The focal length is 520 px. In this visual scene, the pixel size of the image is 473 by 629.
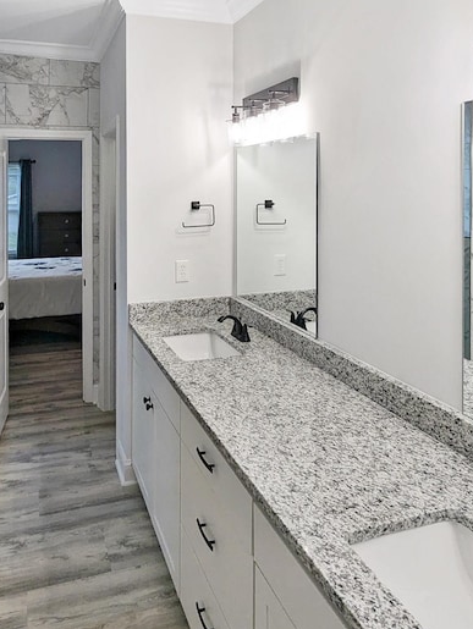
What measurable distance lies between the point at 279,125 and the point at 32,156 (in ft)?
22.1

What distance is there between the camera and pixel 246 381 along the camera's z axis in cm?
198

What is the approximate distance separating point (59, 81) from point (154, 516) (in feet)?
9.41

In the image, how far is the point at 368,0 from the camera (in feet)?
5.81

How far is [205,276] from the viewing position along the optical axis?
291cm

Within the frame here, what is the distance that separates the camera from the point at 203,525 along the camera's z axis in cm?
171

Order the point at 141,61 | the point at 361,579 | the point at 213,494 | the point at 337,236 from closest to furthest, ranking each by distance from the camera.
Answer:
the point at 361,579, the point at 213,494, the point at 337,236, the point at 141,61

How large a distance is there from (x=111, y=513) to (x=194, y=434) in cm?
122

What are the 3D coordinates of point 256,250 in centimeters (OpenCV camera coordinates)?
(9, -34, 269)

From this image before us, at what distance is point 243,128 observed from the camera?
266 centimetres

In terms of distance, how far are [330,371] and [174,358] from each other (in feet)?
2.09

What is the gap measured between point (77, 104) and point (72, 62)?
29 centimetres

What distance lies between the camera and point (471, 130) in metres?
1.46

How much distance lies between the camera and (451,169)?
1.54 m

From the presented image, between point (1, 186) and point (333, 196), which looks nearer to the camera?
point (333, 196)

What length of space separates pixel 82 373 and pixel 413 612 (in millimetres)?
3628

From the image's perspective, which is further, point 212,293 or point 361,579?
point 212,293

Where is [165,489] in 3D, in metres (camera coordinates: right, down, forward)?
(-0.30, 0.72, 2.20)

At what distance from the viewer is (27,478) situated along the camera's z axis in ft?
9.65

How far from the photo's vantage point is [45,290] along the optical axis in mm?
5726

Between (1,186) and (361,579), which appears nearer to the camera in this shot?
(361,579)

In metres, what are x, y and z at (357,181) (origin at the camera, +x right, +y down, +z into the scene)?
(0.44, -0.49, 1.93)

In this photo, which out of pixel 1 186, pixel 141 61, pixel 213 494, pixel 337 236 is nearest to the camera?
pixel 213 494
